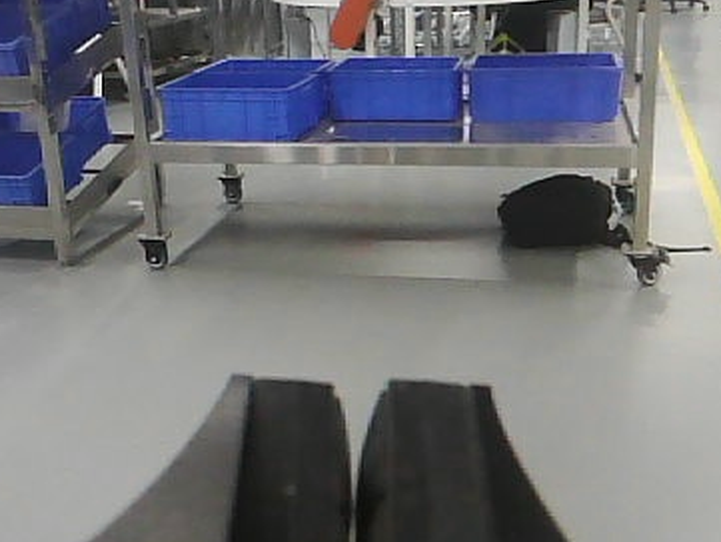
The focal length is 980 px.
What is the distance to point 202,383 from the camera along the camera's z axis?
2.134 meters

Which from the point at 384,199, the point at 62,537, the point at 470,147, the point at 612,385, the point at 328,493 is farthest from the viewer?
the point at 384,199

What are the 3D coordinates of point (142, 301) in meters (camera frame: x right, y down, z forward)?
(-0.567, 0.079, 2.573)

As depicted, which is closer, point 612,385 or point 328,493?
point 328,493

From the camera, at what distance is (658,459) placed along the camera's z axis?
72.53 inches

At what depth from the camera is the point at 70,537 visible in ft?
5.400

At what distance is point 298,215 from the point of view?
319.0 cm

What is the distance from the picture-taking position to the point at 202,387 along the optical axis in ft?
6.944

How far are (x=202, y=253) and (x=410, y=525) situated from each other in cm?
284.4

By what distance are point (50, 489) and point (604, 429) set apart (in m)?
1.039

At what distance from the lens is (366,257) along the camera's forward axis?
2.813 m

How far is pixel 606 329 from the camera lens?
2352mm

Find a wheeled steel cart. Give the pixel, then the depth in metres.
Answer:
[392, 157], 2.642 metres

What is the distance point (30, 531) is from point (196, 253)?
1.320 metres

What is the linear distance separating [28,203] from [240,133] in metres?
0.657

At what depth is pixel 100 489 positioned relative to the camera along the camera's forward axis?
1770 millimetres

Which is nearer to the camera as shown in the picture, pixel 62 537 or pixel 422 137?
pixel 62 537

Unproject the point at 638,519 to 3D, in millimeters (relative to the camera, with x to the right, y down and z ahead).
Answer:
(459, 409, 1680)
